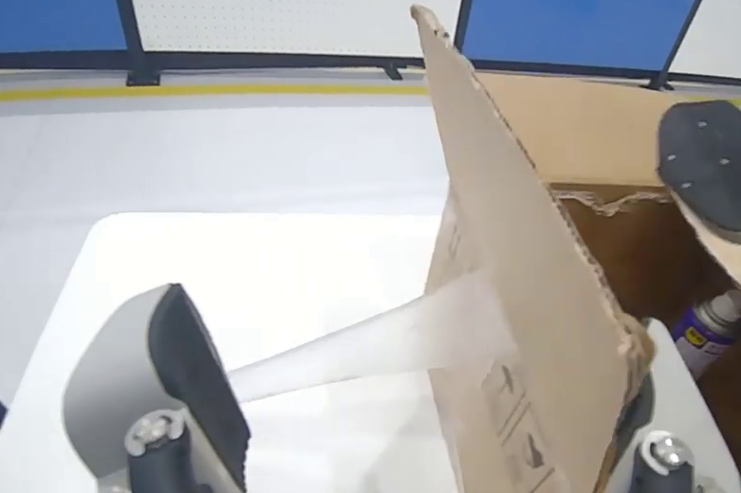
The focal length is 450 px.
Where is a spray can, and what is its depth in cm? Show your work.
Pixel: (707, 331)
Opposite edges: (689, 308), (729, 346)
Size in pixels = √((729 - 689)² + (346 - 308)²) = 55 px
Physical size ≈ 4.3 cm
Distance = focal length × physical size / size in pixels = 450 × 4.3 / 55 = 35.2 cm
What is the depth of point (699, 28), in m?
2.35
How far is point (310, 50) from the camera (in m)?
2.14
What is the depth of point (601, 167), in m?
0.35
